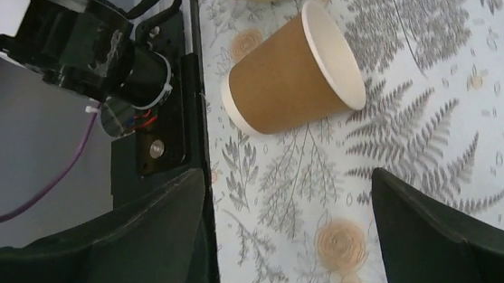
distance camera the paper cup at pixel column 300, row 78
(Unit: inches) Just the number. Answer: 9.5
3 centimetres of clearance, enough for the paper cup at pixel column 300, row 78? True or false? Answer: false
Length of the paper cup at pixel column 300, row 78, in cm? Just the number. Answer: 11.3
